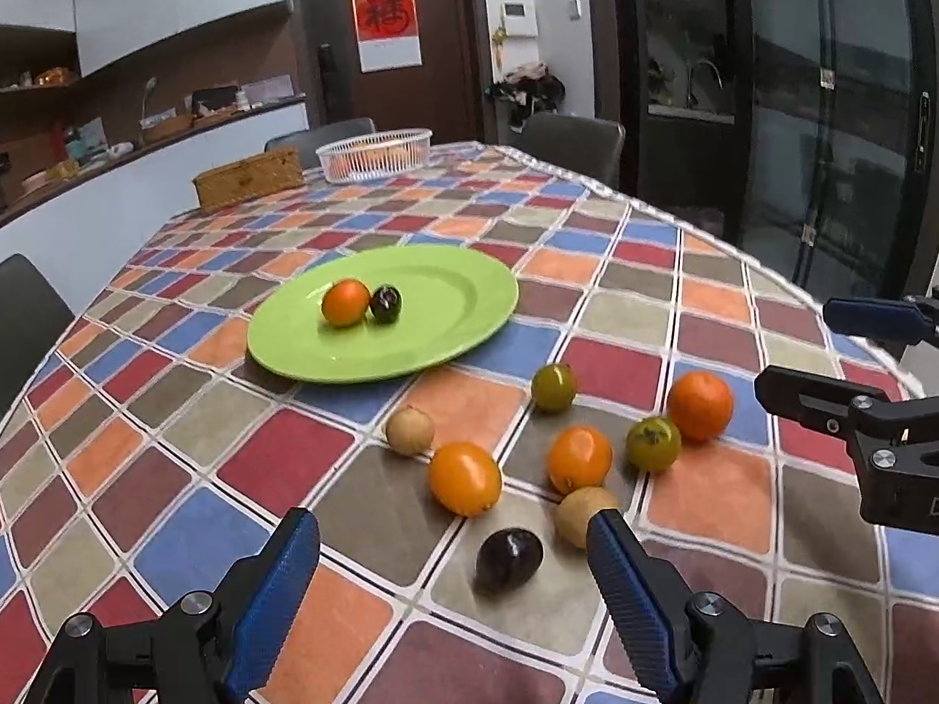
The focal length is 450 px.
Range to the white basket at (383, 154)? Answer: I'd say 83.1 cm.
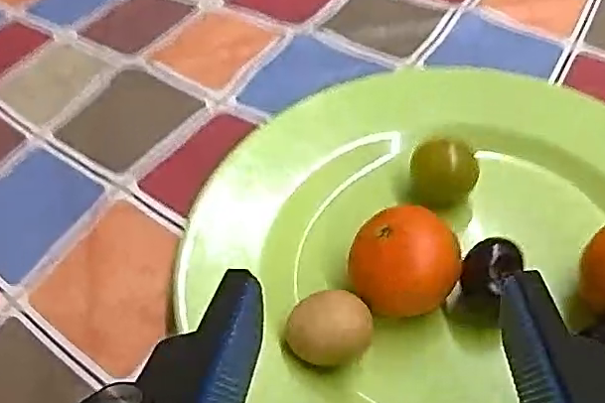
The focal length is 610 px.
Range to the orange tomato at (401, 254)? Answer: I'd say 20.3 cm.
